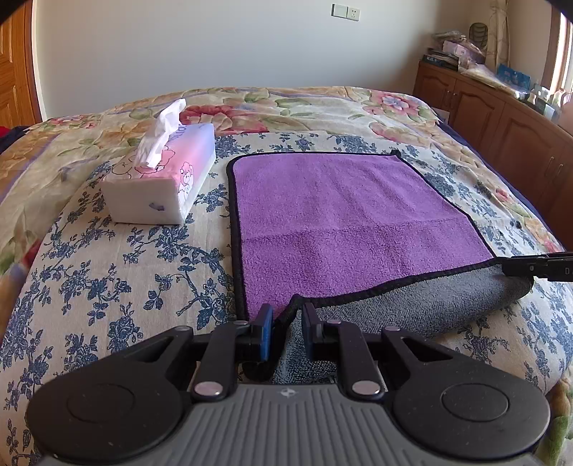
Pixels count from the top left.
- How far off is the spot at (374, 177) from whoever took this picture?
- approx. 34.9 centimeters
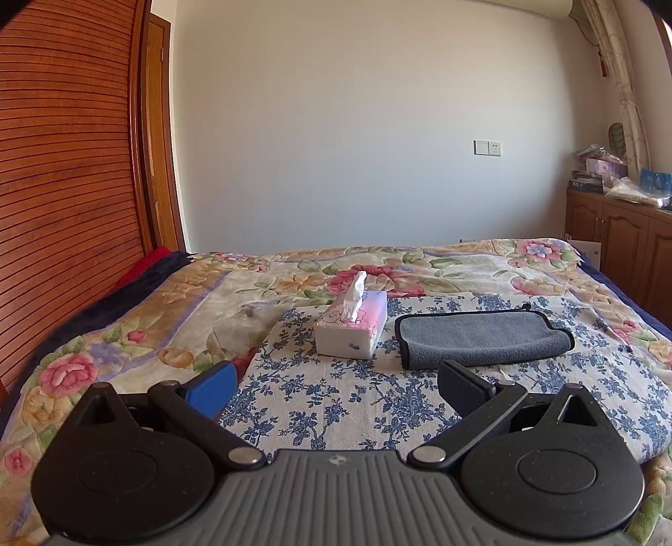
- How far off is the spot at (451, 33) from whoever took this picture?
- approx. 130.0 centimeters
